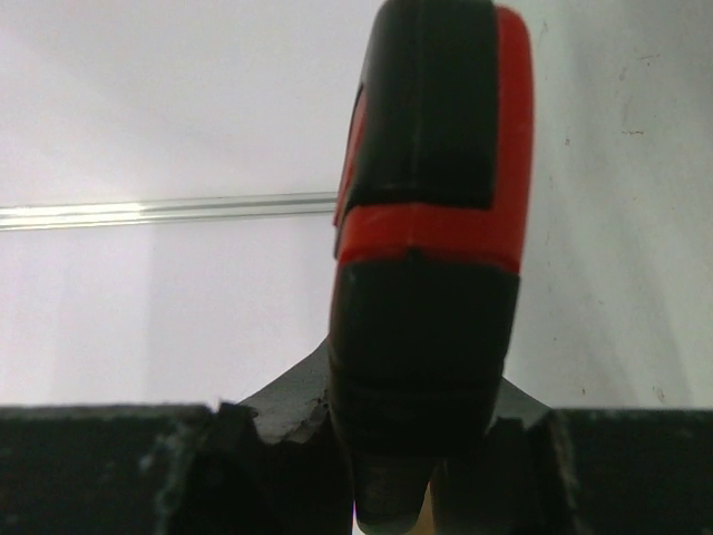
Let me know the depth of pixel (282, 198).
0.853 metres
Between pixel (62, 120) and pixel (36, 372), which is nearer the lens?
pixel (62, 120)
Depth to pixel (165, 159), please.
0.718 metres
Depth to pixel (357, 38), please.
0.503 metres
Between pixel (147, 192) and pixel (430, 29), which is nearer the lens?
pixel (430, 29)
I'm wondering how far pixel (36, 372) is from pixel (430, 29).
0.910 metres
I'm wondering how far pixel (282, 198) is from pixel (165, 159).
0.204 metres
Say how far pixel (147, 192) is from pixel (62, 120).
0.204 metres
